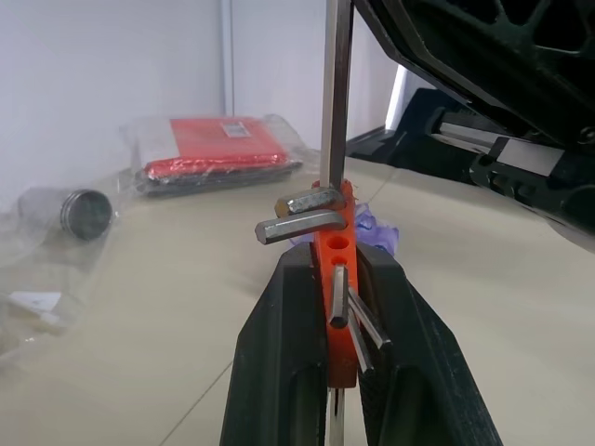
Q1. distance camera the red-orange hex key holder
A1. 7.9cm

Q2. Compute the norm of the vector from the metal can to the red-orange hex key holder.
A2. 39.1cm

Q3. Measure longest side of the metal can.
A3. 10.3cm

